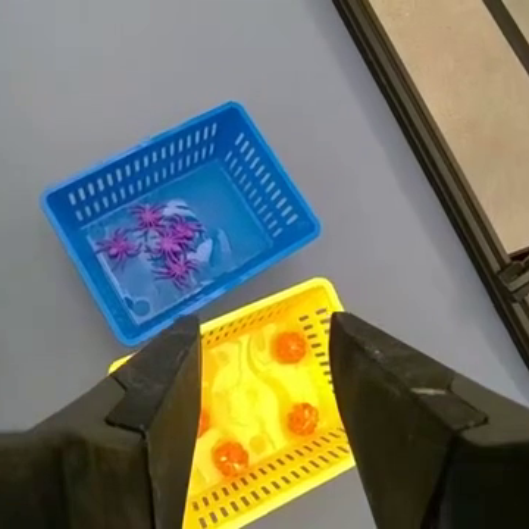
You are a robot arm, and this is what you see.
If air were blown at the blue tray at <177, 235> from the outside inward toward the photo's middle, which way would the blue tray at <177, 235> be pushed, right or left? right
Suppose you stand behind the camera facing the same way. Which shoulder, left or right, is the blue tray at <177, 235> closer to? left
